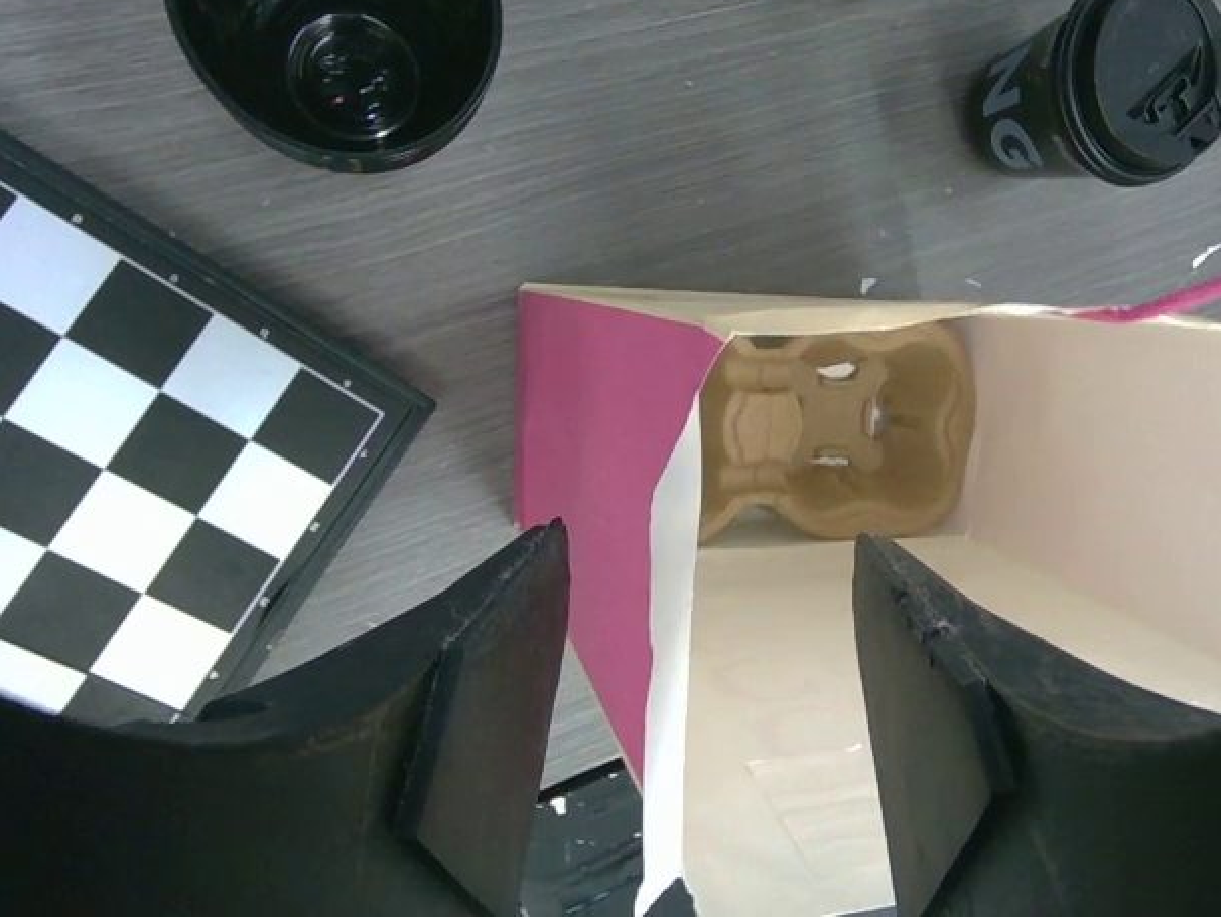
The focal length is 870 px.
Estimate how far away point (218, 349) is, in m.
0.332
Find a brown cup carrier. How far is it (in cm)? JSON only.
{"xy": [839, 412], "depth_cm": 42.4}
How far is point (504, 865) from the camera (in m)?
0.104
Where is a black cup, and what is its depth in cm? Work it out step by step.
Position in the image: (1099, 101)
Edge pixels: (1055, 23), (1173, 174)
Size in pixels = √((1173 - 1055)² + (174 - 23)²) = 192 px
Physical size ≈ 8.2 cm
Depth = focal length · physical size / size in pixels = 870 · 8.2 / 192 = 37.2 cm
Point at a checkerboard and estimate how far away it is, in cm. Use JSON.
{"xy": [138, 444], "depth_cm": 32.6}
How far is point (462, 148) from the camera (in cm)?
37.1
